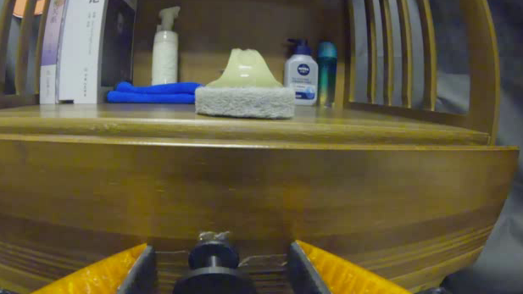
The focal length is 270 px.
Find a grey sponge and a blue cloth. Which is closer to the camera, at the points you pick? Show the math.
Grey sponge: pixel (262, 102), depth: about 17.5 cm
Blue cloth: pixel (175, 92), depth: about 35.4 cm
Comparison: 17.5 < 35.4
Closer to the camera: grey sponge
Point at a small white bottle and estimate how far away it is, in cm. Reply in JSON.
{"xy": [164, 47], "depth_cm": 43.3}
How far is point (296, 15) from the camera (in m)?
0.471
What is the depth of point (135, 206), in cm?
14.2
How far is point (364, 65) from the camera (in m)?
0.430
